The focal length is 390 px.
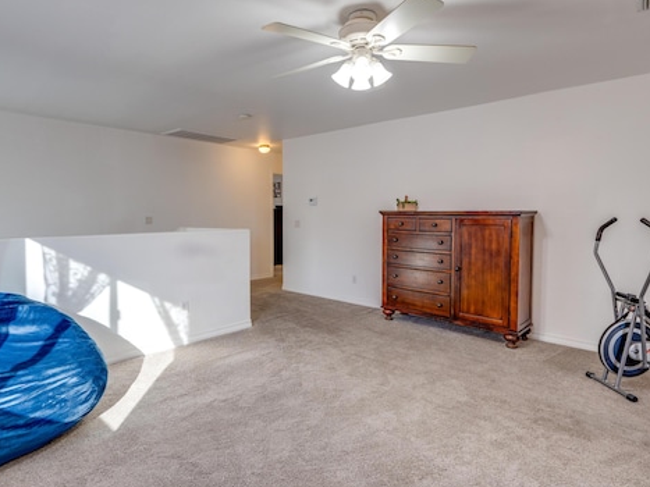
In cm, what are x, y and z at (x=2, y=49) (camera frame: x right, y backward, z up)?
(-234, -264, 141)

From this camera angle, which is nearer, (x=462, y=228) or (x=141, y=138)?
(x=462, y=228)

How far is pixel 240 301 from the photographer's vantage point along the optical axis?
176 inches

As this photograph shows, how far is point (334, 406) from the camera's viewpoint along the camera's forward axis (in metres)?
2.74

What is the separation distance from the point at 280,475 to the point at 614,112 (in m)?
4.09

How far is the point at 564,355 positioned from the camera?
3.83 m

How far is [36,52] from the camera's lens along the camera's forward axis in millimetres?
2717

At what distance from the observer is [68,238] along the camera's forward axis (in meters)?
3.17

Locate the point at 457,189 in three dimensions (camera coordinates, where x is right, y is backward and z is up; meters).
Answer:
(1.54, -4.75, 0.64)

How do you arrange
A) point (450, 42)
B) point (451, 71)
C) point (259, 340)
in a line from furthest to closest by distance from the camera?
point (259, 340), point (451, 71), point (450, 42)

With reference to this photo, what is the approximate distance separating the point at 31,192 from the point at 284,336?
11.8ft

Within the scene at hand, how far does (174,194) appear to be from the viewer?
610 cm

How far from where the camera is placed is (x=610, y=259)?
3869 millimetres

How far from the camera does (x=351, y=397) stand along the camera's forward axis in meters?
2.88

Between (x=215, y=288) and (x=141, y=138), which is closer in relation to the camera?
(x=215, y=288)

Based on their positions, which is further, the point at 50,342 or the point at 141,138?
the point at 141,138

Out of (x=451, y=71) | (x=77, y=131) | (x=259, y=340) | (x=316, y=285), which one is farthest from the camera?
(x=316, y=285)

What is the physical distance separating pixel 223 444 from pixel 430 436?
47.7 inches

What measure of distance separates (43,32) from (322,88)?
2.23 m

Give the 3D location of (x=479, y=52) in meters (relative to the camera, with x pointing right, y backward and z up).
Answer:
(1.14, -2.95, 1.43)

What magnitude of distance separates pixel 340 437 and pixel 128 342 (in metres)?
2.19

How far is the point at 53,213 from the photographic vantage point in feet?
15.8

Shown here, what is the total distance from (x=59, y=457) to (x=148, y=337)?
1.58 metres
